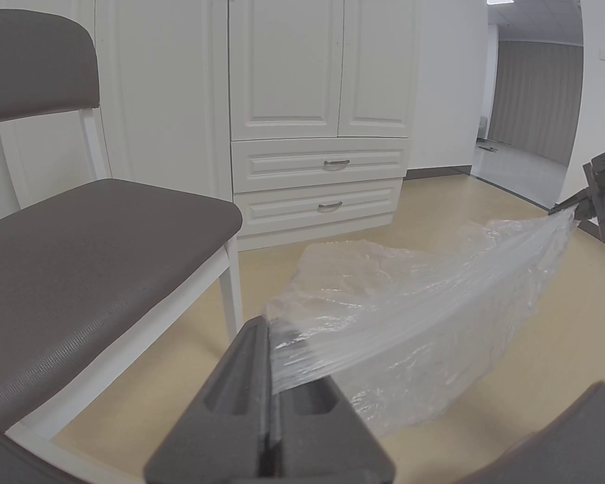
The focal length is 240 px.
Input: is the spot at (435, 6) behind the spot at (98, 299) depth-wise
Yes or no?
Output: yes
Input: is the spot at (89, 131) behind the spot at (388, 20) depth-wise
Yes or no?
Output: no
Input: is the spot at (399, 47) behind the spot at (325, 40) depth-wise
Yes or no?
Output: yes
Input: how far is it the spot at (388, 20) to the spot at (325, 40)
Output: approx. 30.7 cm
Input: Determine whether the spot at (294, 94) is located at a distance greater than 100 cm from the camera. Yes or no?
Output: no
